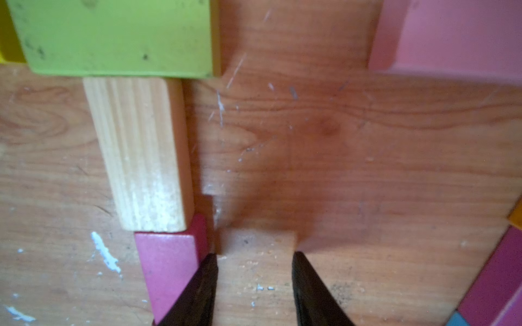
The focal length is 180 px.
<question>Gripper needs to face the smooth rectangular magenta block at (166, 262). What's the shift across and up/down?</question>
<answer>Left by 1.7 inches / up by 0.2 inches.</answer>
